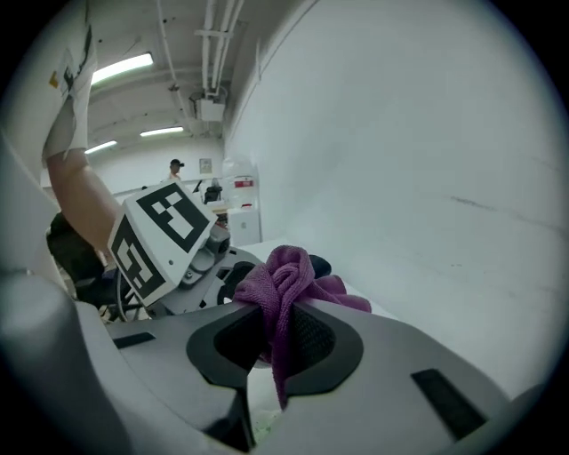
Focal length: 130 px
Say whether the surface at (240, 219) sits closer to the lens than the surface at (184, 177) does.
Yep.
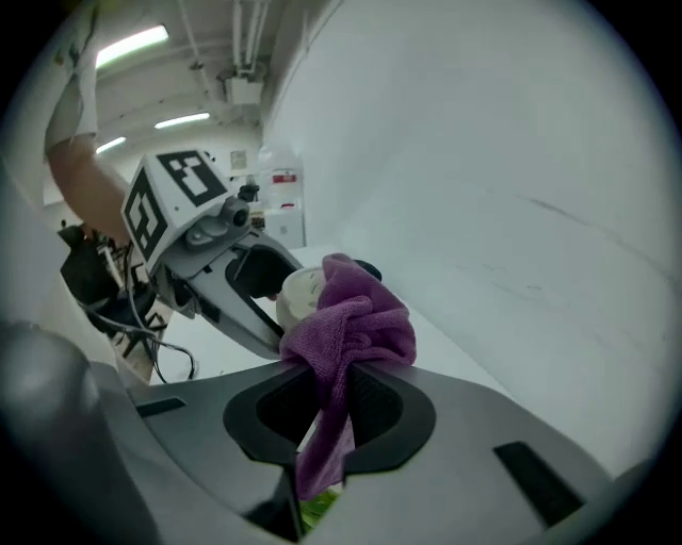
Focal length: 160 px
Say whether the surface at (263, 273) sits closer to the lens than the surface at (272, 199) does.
Yep.
